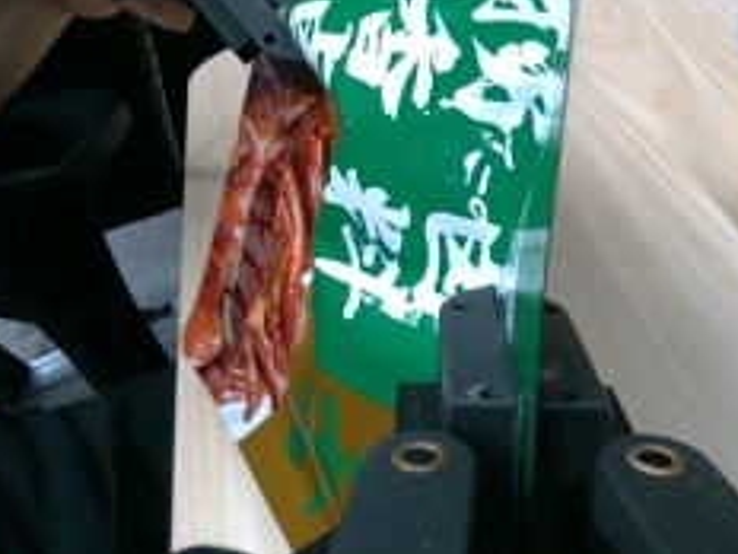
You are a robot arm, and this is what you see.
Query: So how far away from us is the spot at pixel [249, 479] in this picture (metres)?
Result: 0.26 metres
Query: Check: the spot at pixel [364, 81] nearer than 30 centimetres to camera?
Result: Yep
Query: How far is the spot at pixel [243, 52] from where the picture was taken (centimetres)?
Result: 18 centimetres
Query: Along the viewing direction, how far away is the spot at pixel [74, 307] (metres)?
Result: 0.50 metres
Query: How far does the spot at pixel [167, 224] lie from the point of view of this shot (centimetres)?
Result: 165 centimetres
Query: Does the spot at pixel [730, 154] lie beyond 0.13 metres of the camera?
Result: Yep
